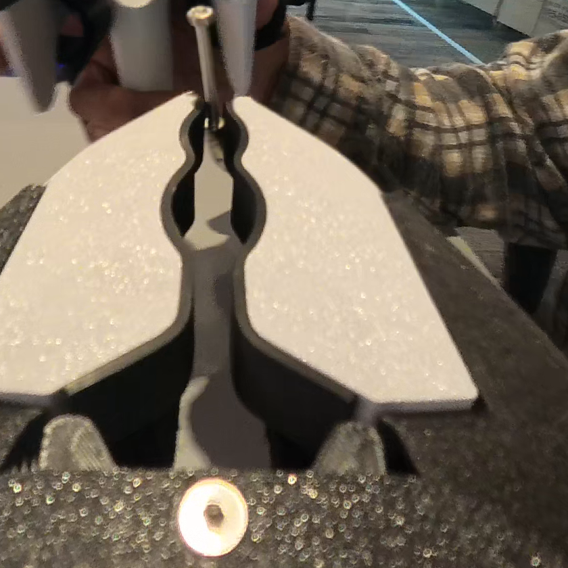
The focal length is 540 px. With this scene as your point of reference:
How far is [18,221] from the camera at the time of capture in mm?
83

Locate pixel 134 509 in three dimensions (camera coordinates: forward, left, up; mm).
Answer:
(55, 14, -20)

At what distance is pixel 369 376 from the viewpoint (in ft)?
0.238

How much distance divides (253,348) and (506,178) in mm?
353

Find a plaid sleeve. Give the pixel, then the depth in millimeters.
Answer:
(554, 161), 376 millimeters

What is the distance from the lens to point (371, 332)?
0.252 feet

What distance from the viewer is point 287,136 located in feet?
0.348

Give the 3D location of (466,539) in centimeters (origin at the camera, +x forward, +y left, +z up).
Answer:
(5.8, -1.6, -2.1)

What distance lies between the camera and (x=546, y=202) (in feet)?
1.291

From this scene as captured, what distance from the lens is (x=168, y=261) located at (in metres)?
0.081

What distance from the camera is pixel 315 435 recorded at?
0.079m

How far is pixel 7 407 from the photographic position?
65mm

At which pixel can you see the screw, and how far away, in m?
[207,56], 0.118 m
